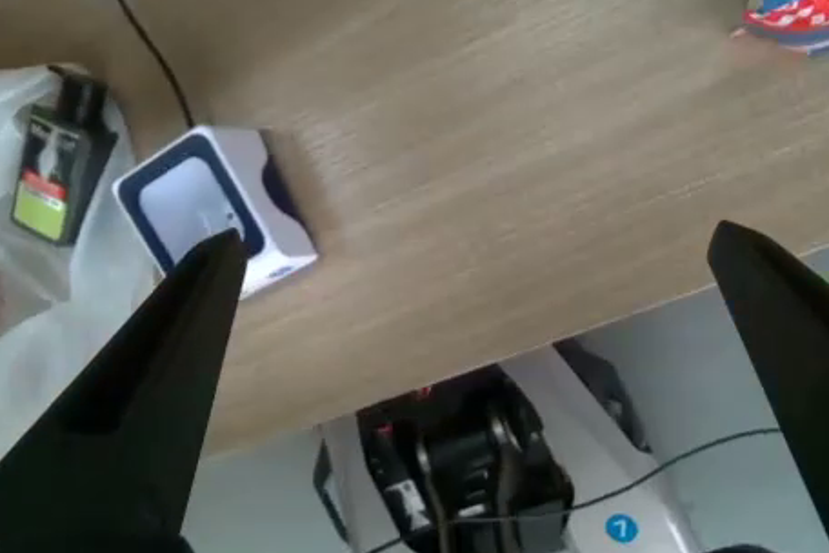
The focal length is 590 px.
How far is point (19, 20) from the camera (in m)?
0.503
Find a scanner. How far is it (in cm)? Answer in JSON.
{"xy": [184, 197], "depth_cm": 40.7}
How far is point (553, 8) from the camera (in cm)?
38.6
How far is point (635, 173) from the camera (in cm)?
38.2
